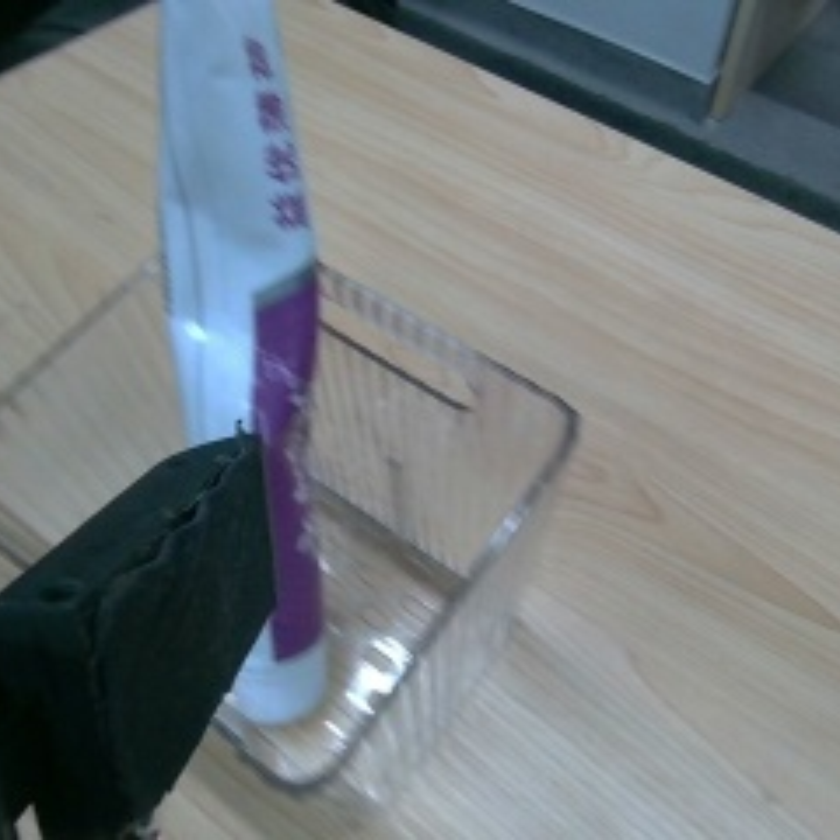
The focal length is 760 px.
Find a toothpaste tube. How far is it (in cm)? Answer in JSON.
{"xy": [236, 222], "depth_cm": 16.3}
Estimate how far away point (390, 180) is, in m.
0.37
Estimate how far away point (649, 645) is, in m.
0.25
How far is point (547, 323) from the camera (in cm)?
32.7
